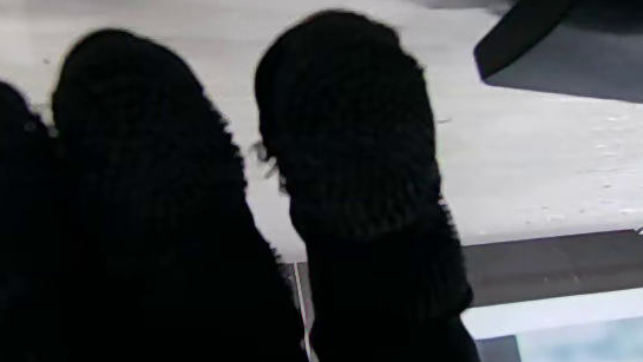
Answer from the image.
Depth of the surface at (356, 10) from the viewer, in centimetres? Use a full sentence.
Relative to the camera, the surface at (356, 10) sits at a depth of 10.3 cm.
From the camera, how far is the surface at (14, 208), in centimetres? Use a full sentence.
Relative to the camera, the surface at (14, 208) sits at a depth of 5.3 cm.
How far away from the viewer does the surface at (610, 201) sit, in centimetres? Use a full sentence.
In this image, the depth of the surface at (610, 201) is roughly 37.6 cm.
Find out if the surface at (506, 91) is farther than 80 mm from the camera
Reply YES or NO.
YES
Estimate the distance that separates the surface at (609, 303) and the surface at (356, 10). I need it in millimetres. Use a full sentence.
The vector from the surface at (609, 303) to the surface at (356, 10) has a length of 617 mm.
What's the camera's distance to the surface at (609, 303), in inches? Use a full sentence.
Measured from the camera, the surface at (609, 303) is 25.2 in away.
